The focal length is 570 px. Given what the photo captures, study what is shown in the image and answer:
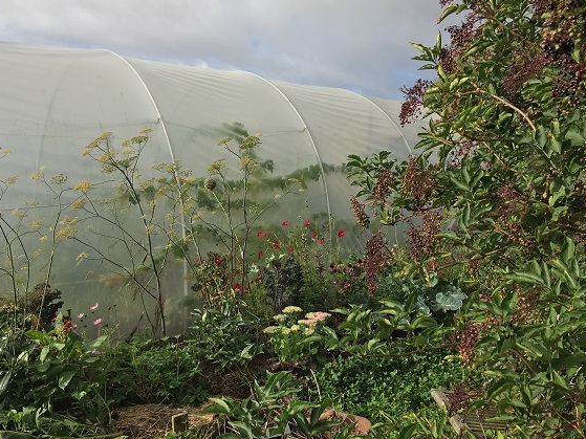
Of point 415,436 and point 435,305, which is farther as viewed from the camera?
point 435,305

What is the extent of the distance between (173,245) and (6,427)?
2.39 m

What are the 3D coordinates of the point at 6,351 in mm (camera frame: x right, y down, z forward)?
(-1655, 764, 3318)

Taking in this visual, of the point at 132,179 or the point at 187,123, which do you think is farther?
the point at 187,123

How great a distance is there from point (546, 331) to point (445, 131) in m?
0.96

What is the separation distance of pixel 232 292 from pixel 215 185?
4.24ft

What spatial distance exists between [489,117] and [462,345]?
99cm

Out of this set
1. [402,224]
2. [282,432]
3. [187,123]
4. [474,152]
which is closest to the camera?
[282,432]

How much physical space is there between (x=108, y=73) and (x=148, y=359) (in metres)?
3.45

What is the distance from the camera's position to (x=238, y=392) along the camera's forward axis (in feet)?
13.4

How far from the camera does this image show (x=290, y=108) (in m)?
7.33

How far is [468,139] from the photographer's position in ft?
6.61

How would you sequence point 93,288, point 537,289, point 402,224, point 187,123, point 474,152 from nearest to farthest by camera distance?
point 537,289
point 474,152
point 93,288
point 187,123
point 402,224

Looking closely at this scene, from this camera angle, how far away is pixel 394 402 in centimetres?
408

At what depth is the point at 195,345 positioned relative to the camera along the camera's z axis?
166 inches

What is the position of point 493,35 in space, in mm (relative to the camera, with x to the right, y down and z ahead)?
(727, -670, 2092)

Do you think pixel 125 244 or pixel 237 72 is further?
pixel 237 72

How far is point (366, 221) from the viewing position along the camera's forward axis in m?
2.41

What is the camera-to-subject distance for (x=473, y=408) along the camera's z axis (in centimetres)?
166

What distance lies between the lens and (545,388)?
1.55m

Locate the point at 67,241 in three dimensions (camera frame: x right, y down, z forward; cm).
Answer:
(-195, 19, 498)

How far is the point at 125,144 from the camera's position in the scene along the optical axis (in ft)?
15.7

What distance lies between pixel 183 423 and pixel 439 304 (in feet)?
10.2
